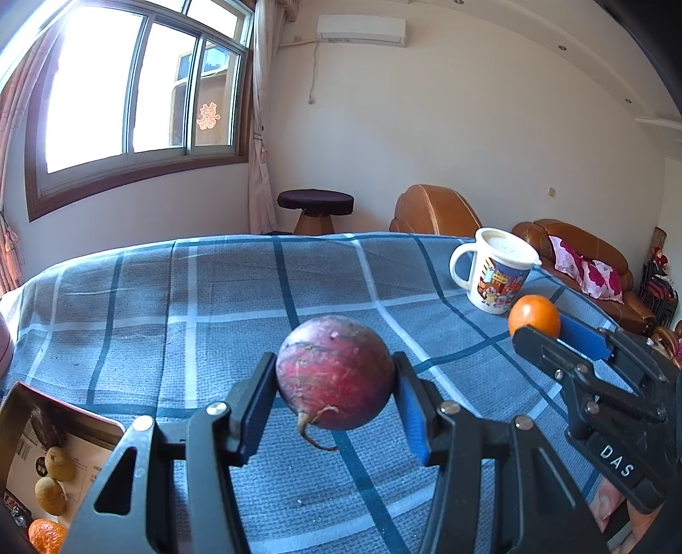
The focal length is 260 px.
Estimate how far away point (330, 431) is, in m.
0.17
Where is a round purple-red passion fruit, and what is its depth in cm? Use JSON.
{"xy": [335, 373], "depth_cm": 9.1}
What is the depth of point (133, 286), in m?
0.24
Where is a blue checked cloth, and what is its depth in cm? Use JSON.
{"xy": [192, 307], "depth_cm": 25.1}
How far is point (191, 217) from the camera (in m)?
1.48
